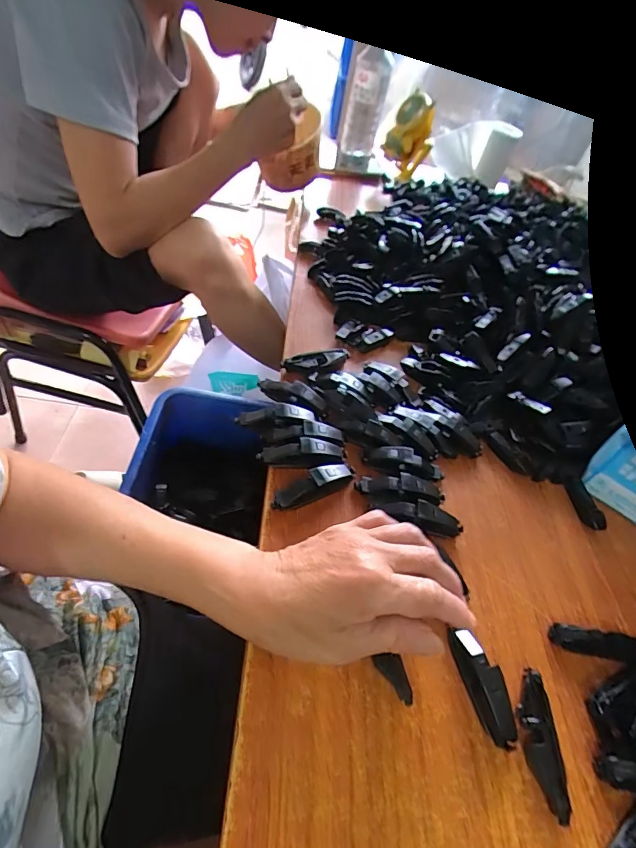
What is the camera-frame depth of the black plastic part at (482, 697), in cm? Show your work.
Edge pixels: (460, 629), (512, 750)
Physical size across the line of sight ≈ 9.1 cm
Apparent size = sqrt((512 - 460)^2 + (750 - 629)^2) = 132 px
Focal length ≈ 430 px
Depth = focal length * physical size / apparent size = 430 * 9.1 / 132 = 29.6 cm
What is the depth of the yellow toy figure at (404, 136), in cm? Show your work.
Edge pixels: (433, 102), (397, 177)
Physical size across the line of sight ≈ 16.7 cm
Apparent size = sqrt((433 - 397)^2 + (177 - 102)^2) = 83 px
Depth = focal length * physical size / apparent size = 430 * 16.7 / 83 = 86.5 cm
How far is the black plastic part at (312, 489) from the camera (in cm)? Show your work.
Edge pixels: (271, 504), (352, 469)
Physical size across the line of sight ≈ 7.6 cm
Apparent size = sqrt((352 - 271)^2 + (504 - 469)^2) = 88 px
Depth = focal length * physical size / apparent size = 430 * 7.6 / 88 = 37.1 cm
